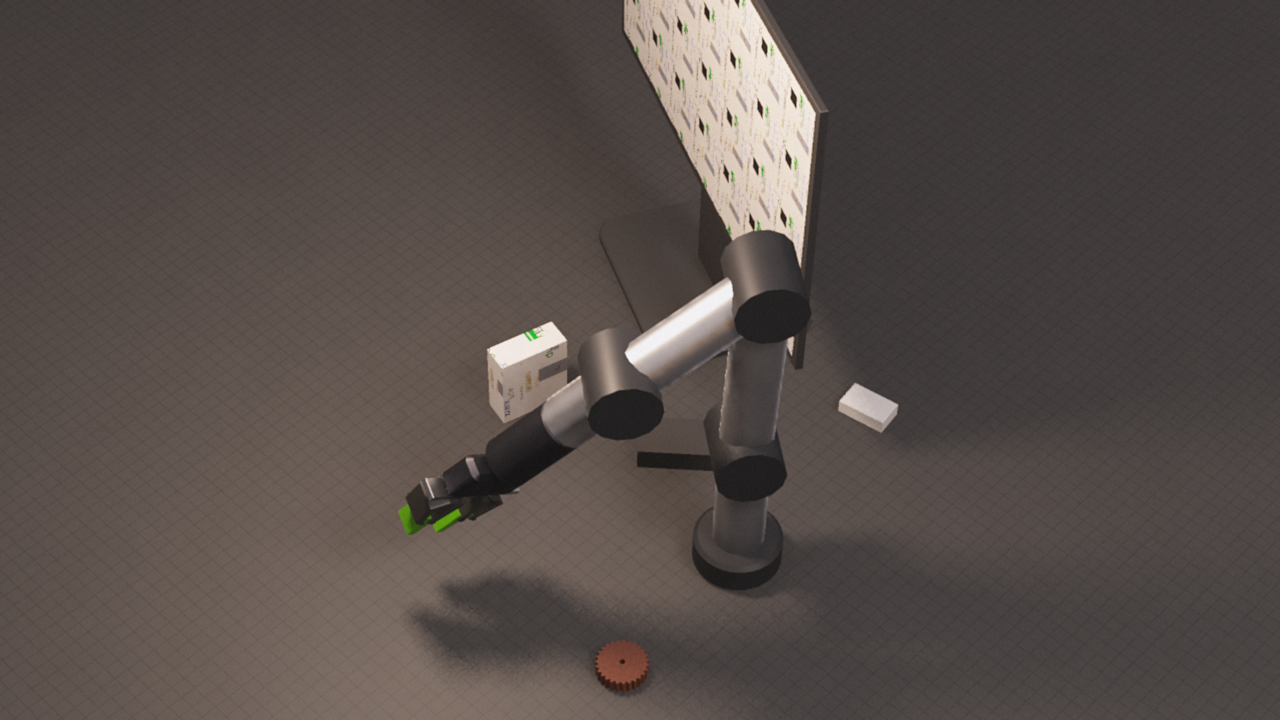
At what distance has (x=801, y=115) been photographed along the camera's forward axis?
1996 millimetres

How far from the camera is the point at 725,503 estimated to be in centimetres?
211.2

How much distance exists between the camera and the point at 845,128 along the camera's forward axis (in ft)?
8.583

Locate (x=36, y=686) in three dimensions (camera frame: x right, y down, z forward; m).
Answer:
(-0.544, 0.294, 2.088)

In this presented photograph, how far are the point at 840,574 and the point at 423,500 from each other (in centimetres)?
41.8

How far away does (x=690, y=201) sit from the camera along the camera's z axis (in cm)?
251.7

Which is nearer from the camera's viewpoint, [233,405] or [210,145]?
[233,405]

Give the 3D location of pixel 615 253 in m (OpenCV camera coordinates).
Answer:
(-0.026, -0.113, 2.461)

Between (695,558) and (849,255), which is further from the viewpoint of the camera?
(849,255)

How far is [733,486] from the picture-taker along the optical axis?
206.6cm

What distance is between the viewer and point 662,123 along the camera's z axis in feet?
8.585

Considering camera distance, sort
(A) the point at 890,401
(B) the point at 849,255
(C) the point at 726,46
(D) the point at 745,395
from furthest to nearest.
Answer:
(B) the point at 849,255 → (A) the point at 890,401 → (C) the point at 726,46 → (D) the point at 745,395

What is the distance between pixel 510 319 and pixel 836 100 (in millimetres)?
502

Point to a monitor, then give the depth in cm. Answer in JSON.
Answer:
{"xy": [730, 146], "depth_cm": 222.1}

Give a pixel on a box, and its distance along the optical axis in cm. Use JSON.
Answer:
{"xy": [526, 371], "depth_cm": 227.3}

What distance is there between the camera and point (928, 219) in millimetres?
2518

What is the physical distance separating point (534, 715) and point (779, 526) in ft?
0.979

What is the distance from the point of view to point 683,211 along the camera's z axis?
2506mm

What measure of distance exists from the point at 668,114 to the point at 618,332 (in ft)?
1.685
